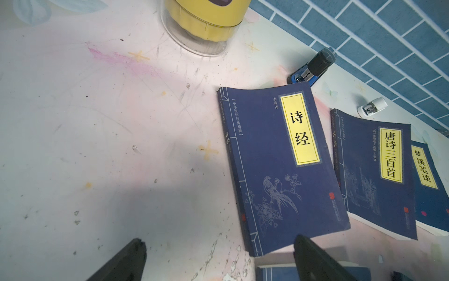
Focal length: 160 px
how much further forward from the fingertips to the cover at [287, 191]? about 82 millimetres
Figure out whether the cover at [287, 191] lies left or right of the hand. right
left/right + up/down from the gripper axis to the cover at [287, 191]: right 80 millimetres, down 36 millimetres
